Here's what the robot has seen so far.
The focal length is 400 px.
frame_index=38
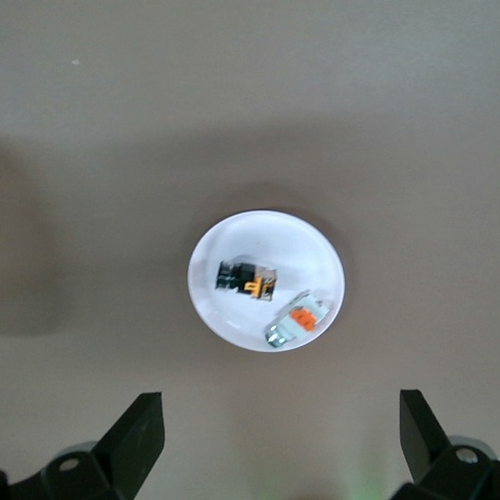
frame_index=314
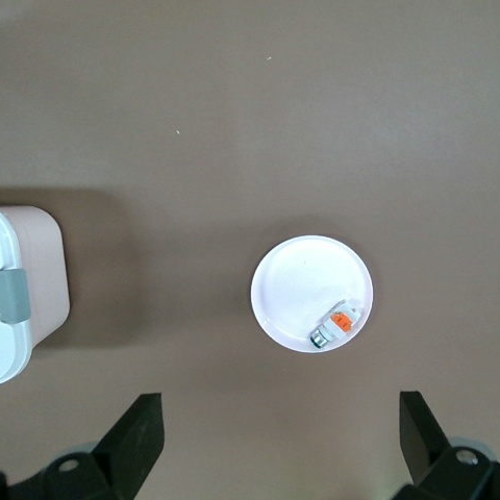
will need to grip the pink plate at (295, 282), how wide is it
around 18.7 centimeters
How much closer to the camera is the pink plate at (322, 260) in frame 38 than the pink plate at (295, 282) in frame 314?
14.2 centimeters
